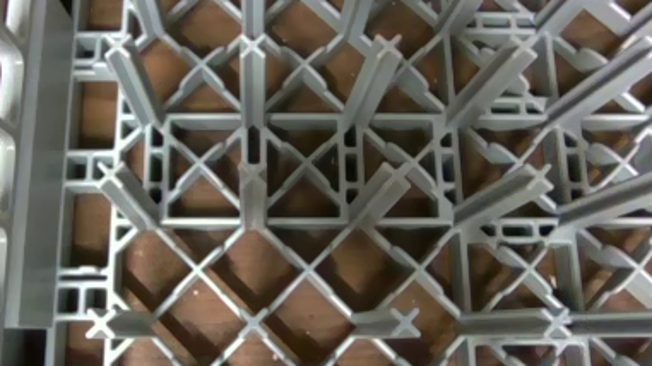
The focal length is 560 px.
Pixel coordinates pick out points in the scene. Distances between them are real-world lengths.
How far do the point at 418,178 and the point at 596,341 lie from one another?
0.118 meters

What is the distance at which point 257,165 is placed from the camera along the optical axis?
28.6cm

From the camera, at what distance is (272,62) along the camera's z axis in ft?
1.005

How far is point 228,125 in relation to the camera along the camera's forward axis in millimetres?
289

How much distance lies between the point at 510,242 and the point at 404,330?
11.7cm

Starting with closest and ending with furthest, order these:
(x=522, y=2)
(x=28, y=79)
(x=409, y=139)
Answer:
(x=28, y=79) → (x=409, y=139) → (x=522, y=2)

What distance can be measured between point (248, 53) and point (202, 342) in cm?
15.3

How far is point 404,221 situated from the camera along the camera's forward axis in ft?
0.932

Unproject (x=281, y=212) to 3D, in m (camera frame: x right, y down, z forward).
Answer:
(-0.024, 0.016, 0.286)

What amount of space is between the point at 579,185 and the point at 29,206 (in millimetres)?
269

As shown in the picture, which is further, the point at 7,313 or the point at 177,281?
the point at 177,281

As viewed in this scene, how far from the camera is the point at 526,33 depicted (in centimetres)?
32.3

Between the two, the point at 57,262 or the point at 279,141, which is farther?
the point at 279,141

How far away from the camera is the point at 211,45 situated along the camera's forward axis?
0.308m

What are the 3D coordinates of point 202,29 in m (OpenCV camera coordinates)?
(-0.069, -0.085, 0.310)

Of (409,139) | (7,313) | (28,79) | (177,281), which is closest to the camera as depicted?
(7,313)

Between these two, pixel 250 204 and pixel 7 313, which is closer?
pixel 7 313

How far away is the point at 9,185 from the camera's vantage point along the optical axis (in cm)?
21.7

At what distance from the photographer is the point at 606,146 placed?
1.034 feet

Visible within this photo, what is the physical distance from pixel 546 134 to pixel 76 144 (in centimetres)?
24.8

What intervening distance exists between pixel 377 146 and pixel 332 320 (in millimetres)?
93

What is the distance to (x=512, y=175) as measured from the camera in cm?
22.7

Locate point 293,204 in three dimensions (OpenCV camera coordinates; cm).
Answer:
(-1.7, 1.1, 28.7)
